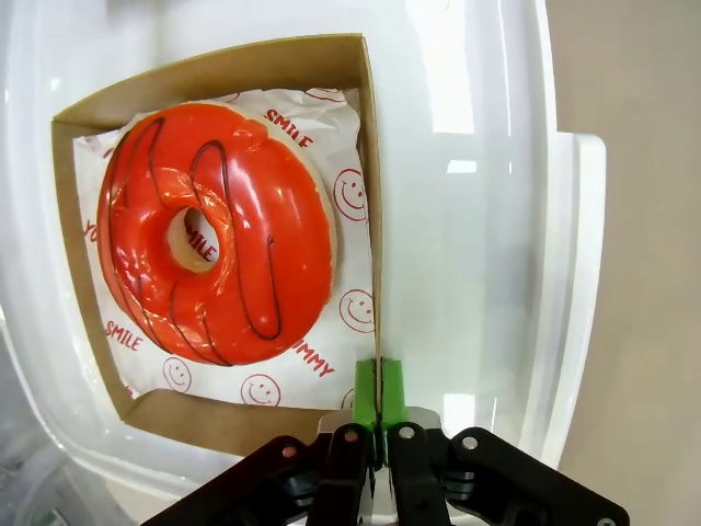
- camera range to the point at x=542, y=399: 0.129 metres
- estimated depth of the point at x=549, y=110: 0.119 metres
- the point at x=59, y=443 camera depth: 0.205 metres
